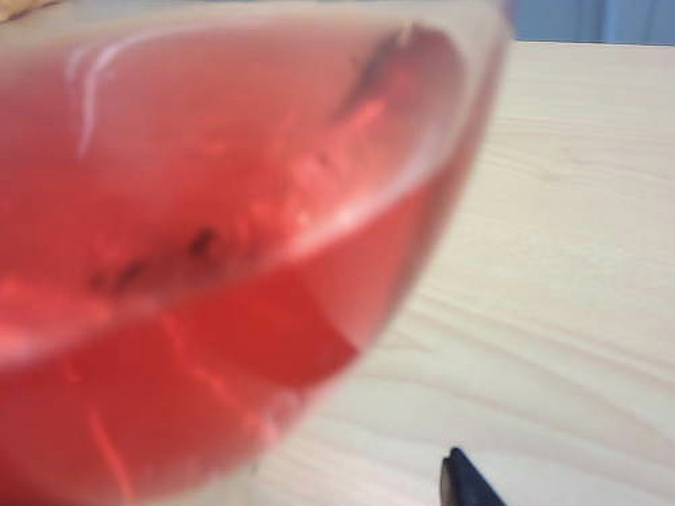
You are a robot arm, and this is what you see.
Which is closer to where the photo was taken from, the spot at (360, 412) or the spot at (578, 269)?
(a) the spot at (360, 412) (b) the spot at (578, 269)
a
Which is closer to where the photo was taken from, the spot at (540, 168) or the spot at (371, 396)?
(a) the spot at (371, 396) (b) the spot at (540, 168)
a
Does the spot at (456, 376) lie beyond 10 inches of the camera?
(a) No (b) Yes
a
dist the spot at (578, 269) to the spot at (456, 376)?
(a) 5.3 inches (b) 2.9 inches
b
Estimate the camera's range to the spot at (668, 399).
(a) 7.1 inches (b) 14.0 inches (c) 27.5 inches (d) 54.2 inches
a
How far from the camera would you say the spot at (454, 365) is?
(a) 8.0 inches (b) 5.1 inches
a
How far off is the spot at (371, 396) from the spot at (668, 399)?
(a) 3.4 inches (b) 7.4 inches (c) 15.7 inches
a
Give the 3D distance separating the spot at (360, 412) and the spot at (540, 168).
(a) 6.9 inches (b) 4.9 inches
a
